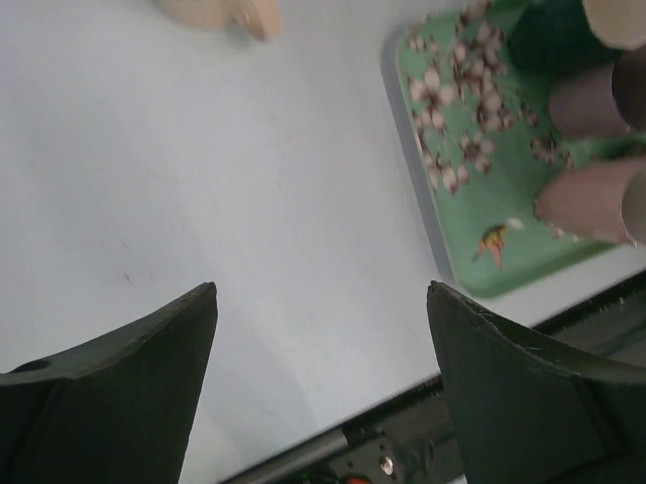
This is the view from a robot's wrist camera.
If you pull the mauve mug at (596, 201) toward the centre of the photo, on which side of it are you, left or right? left
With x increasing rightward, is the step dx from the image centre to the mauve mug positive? yes
